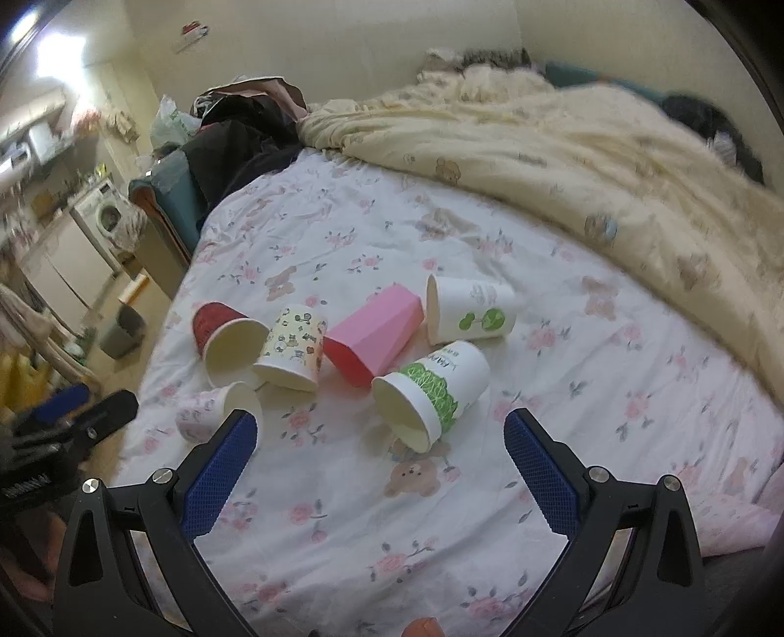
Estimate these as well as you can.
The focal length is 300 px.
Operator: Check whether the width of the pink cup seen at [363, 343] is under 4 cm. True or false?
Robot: false
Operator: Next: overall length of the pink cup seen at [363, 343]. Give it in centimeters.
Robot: My estimate is 10.6 cm.
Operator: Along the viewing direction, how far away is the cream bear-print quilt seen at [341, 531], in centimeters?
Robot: The cream bear-print quilt seen at [341, 531] sits about 20.3 cm away.
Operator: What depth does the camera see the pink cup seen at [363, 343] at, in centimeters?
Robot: Close to 26.0 cm.
